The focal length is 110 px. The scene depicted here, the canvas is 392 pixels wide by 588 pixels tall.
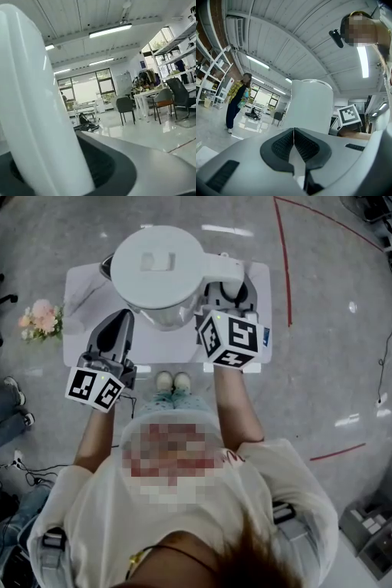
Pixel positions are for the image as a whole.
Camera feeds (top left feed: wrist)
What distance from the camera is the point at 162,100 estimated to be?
2625mm

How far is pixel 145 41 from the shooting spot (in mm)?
4561

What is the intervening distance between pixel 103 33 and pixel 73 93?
11.165ft

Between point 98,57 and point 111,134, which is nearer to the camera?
point 111,134

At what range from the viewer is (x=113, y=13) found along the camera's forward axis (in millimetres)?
2441

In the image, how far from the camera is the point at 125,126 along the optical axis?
3.226 meters

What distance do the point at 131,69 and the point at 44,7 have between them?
4.689 meters

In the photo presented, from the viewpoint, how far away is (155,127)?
2.564 meters

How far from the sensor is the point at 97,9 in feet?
7.033

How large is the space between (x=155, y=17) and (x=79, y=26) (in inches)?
104.68

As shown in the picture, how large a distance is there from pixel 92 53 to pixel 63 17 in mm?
2725

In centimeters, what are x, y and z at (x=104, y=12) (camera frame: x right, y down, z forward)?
(29.3, -214.2, 231.3)

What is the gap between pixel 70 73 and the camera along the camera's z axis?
539.2 centimetres

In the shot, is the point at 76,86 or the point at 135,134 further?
the point at 76,86

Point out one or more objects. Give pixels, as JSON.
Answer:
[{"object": "curved white handle", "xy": [25, 112]}]

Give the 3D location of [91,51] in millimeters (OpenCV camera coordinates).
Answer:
(-202, -2037, 4536)

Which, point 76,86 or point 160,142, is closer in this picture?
point 160,142

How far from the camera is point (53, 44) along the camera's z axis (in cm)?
254.5
